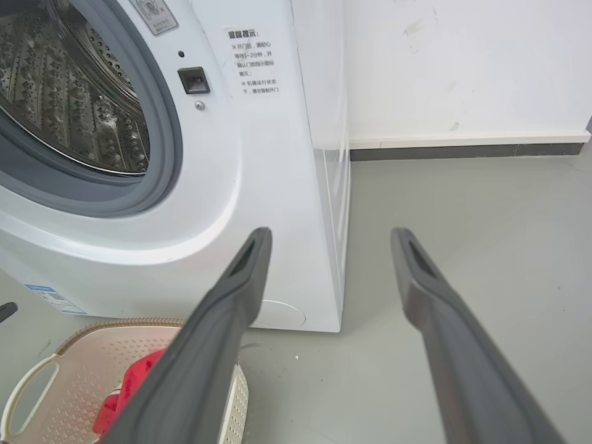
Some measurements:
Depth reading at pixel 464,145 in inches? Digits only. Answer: 33.1
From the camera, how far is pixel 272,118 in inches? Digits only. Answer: 10.5
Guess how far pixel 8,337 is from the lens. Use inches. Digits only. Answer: 28.2
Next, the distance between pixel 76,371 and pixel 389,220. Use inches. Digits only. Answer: 27.0
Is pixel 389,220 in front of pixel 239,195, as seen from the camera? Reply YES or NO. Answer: NO.
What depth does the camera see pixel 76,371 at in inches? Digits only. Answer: 20.0
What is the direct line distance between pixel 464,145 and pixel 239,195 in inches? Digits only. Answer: 30.5
